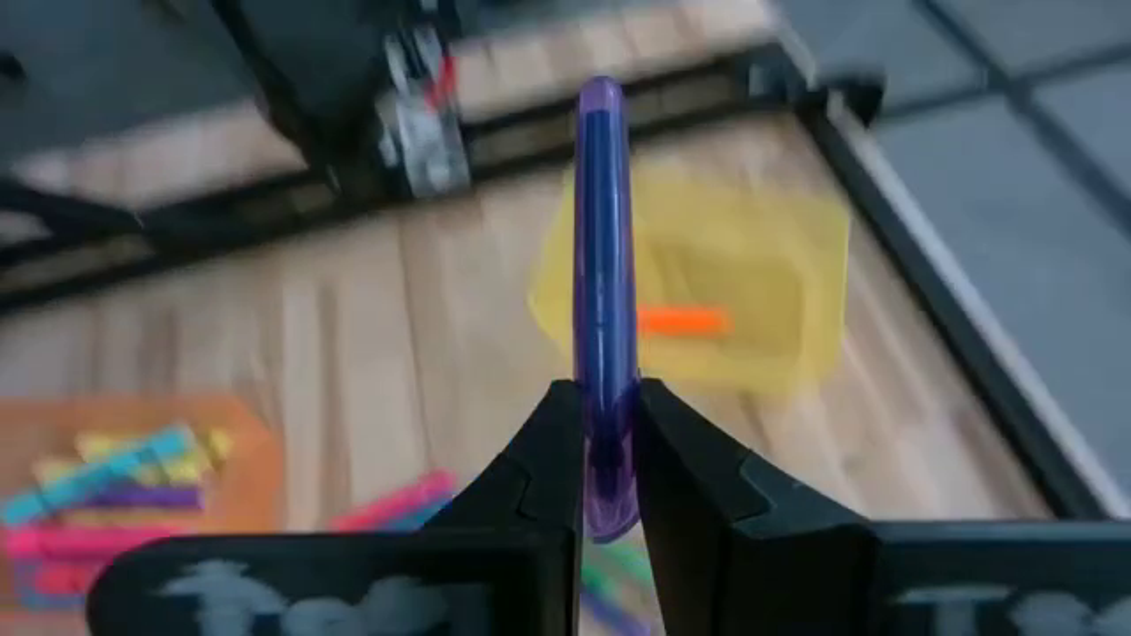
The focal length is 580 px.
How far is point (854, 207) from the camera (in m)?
0.44
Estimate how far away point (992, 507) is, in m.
0.33
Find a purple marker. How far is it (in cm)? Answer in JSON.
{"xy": [607, 370], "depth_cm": 10.5}
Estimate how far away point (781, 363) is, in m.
0.39
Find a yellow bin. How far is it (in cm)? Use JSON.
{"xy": [739, 248], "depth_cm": 43.5}
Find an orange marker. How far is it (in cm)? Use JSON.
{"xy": [668, 320], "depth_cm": 40.6}
